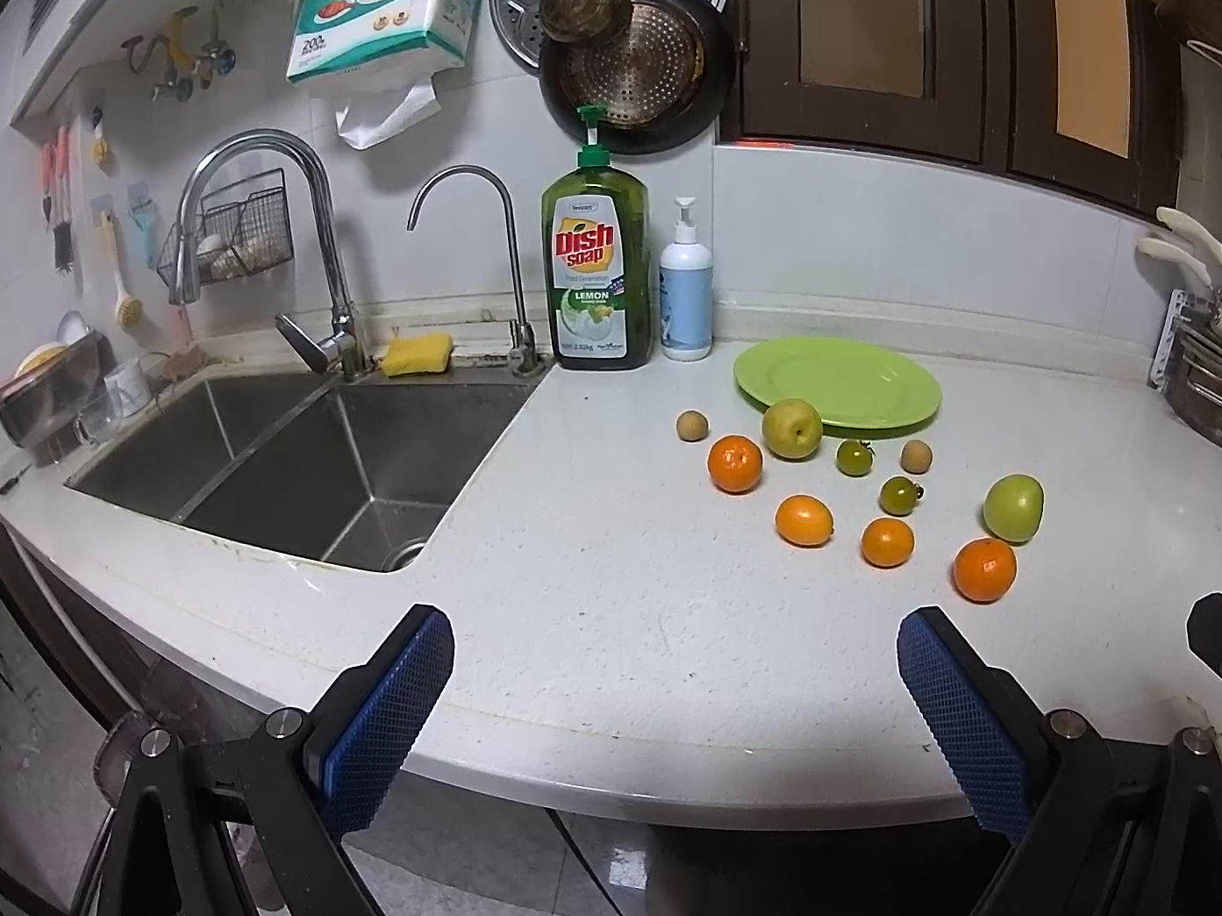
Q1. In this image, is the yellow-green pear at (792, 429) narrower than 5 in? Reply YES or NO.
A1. YES.

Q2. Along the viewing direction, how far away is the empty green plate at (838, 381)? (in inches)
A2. Roughly 22.3 in.

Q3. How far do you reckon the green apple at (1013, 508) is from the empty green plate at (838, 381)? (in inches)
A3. Roughly 10.9 in.

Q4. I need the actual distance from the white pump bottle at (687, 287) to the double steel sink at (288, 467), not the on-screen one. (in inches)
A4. Roughly 21.7 in.

